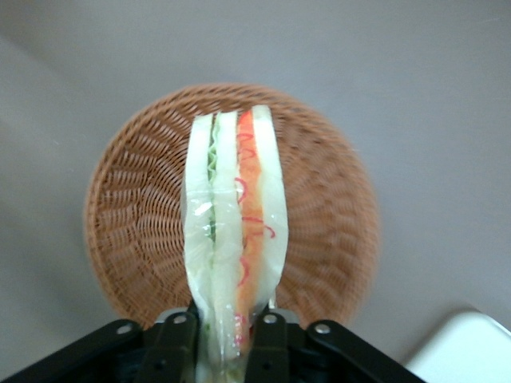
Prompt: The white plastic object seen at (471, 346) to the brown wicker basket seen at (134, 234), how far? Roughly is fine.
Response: About 404 mm apart.

